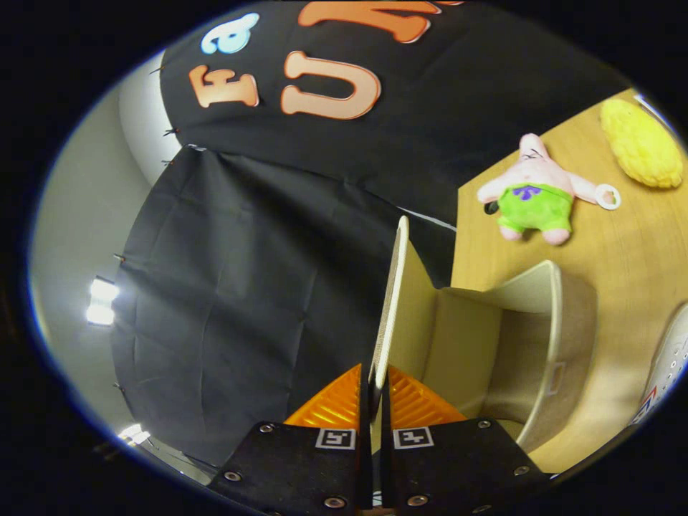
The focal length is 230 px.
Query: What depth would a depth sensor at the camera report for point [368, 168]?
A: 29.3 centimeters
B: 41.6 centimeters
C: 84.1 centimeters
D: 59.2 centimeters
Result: C
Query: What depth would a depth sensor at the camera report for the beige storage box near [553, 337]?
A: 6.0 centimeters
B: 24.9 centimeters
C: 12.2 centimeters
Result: C
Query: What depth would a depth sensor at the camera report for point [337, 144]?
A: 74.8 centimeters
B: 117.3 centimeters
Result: A
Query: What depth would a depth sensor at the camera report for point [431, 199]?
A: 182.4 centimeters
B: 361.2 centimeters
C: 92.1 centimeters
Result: C
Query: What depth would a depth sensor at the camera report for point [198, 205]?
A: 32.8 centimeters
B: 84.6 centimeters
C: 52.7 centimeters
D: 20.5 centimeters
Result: B
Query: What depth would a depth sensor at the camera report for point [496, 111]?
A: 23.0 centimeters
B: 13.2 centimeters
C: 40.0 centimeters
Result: C
